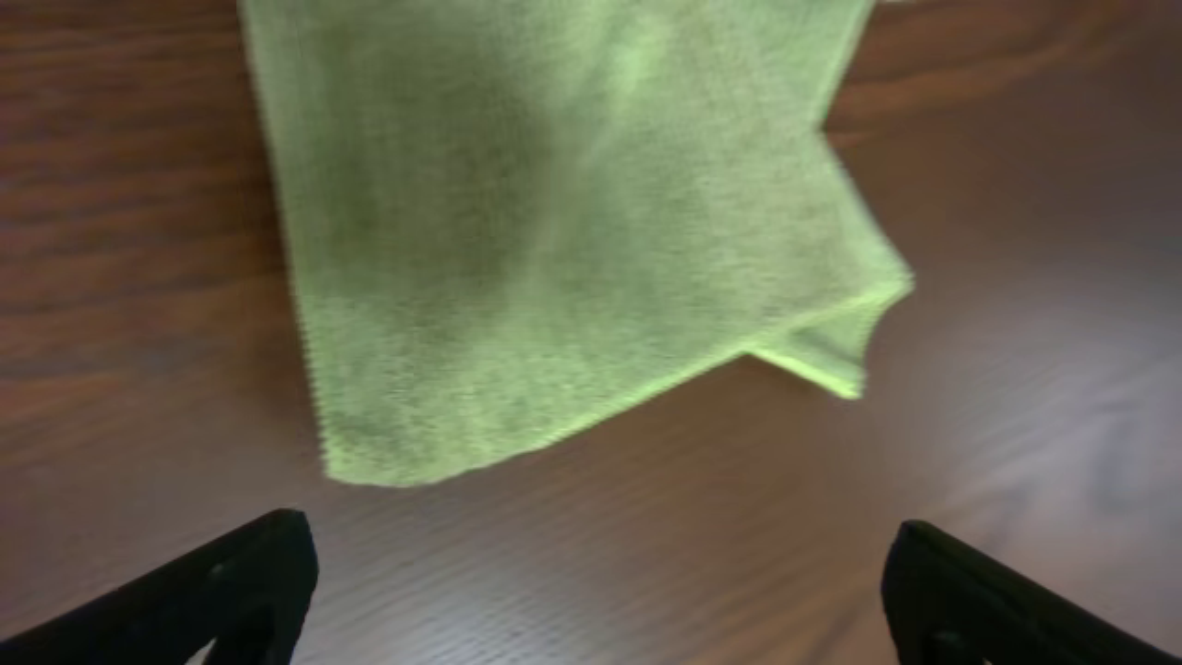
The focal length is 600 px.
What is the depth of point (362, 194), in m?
0.186
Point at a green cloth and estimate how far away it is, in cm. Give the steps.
Pixel: (580, 228)
Endpoints: (289, 248), (839, 168)
Apparent span = sqrt((839 - 289)**2 + (248 - 168)**2) = 556 px
True span ~ 19.3 cm
Distance from the camera = focal length * true span / apparent span = 600 * 19.3 / 556 = 20.8 cm
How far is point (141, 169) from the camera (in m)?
0.167
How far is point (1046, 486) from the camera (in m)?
0.285
